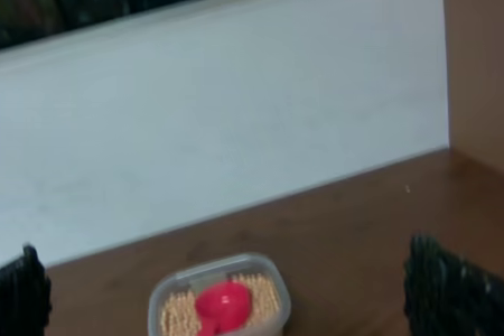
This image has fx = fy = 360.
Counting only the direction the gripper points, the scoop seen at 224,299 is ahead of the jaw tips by 9 inches.
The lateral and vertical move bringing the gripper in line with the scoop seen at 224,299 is 0 inches right and 10 inches down.
